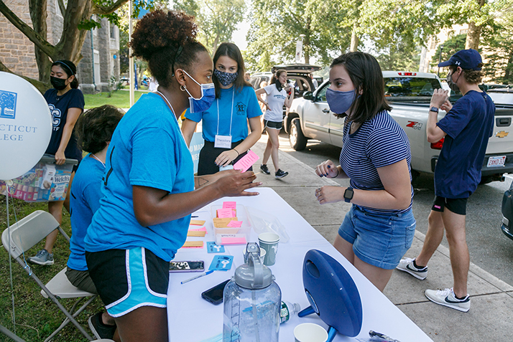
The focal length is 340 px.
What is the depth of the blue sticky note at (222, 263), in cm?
176.3
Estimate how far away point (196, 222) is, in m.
2.285
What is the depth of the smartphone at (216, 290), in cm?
147.5
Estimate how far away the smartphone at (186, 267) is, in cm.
172.4
